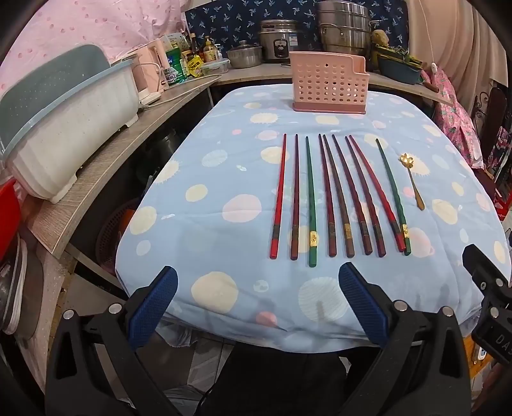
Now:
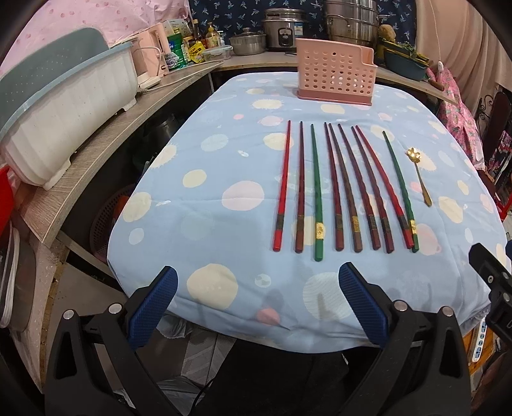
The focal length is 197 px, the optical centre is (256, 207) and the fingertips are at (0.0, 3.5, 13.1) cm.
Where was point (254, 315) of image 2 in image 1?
[253, 317]
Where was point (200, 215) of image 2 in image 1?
[203, 227]
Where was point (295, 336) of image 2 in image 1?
[293, 337]
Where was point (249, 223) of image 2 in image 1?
[247, 234]
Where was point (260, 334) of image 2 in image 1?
[259, 336]
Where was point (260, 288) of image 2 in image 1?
[259, 293]
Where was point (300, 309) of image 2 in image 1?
[296, 312]
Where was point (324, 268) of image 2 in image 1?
[319, 273]
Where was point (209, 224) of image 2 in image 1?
[211, 235]
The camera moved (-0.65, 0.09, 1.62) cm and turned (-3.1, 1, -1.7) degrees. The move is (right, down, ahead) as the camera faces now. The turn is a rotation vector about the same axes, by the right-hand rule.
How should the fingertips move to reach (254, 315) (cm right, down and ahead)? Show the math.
Same point in image 1: (253, 317)
Lens distortion: too large to triangulate
Depth ~ 14.9 cm
Right of the camera ~ -0.2 cm
Down from the camera ~ 9.1 cm
Offset = (right, down, depth) - fingertips = (-0.2, 9.1, 14.9) - (0.0, 3.5, 13.1) = (-0.2, 5.6, 1.8) cm
Between the fingers? no
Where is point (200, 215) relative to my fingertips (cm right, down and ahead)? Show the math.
Same point in image 1: (203, 227)
Lens distortion: small
Without the rotation = (203, 227) rotated by (3.1, -1, 1.7) degrees = (199, 215)
Disparity in x = 199 - 200 = -1 px, too small to triangulate
Depth ~ 21.7 cm
Right of the camera = (x - centre x) * depth / focal length = (200 - 256) * 21.7 / 197 = -6.2 cm
Down from the camera = (y - centre y) * depth / focal length = (215 - 207) * 21.7 / 197 = 0.9 cm
Offset = (right, down, depth) - fingertips = (-6.2, 0.9, 21.7) - (0.0, 3.5, 13.1) = (-6.2, -2.6, 8.6) cm
Between the fingers? no
